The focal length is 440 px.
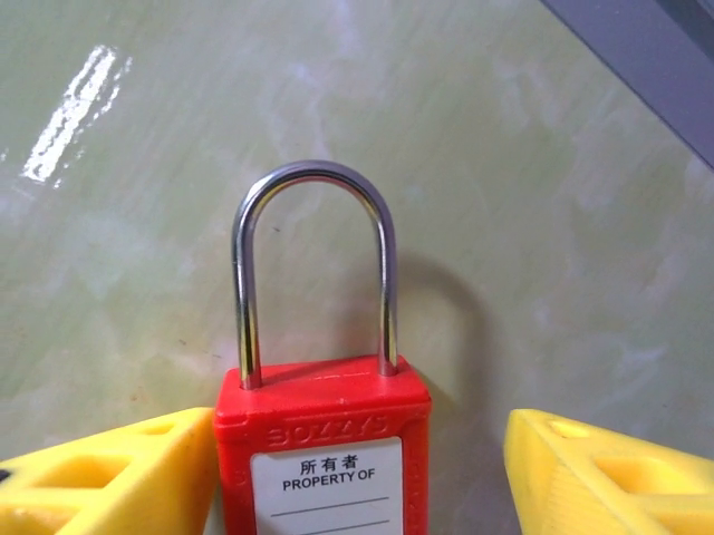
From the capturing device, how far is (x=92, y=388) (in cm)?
8.7

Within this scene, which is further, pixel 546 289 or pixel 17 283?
pixel 546 289

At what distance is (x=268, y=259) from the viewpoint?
9.0 cm

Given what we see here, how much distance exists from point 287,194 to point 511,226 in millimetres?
50

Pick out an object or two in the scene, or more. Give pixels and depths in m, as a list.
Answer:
- padlock (324, 446): 0.075 m

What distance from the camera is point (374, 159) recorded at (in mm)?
90

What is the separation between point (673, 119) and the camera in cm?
10.6

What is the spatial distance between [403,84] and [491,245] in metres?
0.04

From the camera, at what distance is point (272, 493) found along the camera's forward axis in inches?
2.98

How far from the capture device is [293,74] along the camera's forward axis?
0.277ft

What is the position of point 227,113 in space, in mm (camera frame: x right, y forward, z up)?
(-25, 83, 29)

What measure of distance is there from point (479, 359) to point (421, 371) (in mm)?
14

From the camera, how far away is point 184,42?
3.15 inches

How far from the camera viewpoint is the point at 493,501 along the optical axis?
0.11m

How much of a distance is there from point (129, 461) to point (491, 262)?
0.259ft

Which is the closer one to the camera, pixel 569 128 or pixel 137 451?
pixel 137 451

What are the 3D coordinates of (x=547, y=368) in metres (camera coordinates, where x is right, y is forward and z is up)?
(0.046, 0.106, -0.025)
